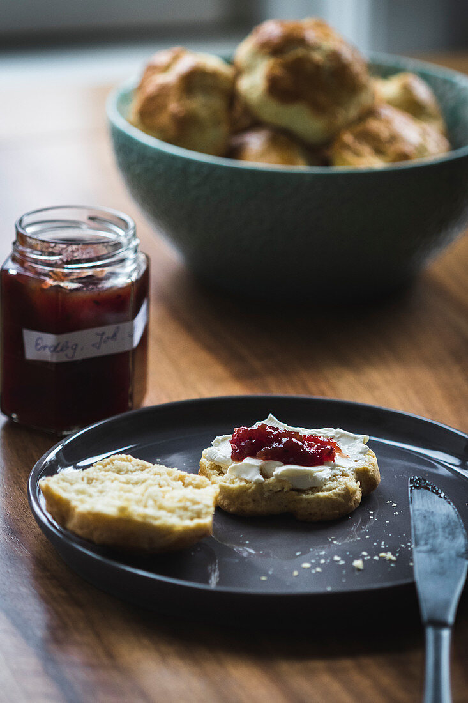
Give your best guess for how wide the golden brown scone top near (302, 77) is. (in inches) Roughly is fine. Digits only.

3

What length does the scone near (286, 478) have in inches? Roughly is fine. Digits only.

3

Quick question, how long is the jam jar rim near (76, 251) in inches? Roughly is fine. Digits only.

2

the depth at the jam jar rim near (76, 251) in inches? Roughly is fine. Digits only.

22

